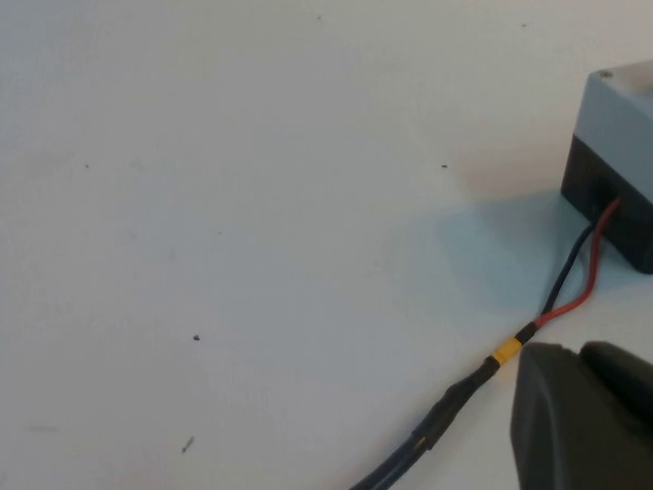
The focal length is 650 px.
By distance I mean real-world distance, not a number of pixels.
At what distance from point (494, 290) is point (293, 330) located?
9.2cm

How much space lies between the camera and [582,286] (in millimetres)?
289

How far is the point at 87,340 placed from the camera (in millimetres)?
306

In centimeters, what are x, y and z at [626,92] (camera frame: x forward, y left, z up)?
(27.2, -12.3, 6.3)

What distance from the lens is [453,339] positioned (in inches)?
10.89

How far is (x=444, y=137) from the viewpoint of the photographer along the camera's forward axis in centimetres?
38.8

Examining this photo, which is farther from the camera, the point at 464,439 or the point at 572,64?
the point at 572,64

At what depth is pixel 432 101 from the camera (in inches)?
16.33

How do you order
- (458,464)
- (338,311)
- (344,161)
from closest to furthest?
(458,464), (338,311), (344,161)

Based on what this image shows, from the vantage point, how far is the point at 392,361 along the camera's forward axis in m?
0.273

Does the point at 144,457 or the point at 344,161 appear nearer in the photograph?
the point at 144,457

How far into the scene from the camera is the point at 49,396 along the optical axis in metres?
0.285

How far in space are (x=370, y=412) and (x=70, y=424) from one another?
0.124m

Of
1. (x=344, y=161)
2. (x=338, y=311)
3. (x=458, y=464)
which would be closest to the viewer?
(x=458, y=464)

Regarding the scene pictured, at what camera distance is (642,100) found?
26.5 centimetres

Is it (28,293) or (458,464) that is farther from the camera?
(28,293)

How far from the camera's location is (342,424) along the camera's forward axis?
0.834 feet

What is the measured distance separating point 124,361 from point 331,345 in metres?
0.094

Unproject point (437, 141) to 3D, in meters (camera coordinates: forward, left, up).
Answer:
(0.386, -0.065, 0.061)

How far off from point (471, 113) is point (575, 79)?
0.233ft

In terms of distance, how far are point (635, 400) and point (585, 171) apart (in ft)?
0.774

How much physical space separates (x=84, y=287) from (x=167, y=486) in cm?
12.7

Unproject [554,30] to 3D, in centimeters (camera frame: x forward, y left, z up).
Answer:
(45.2, -15.5, 14.6)
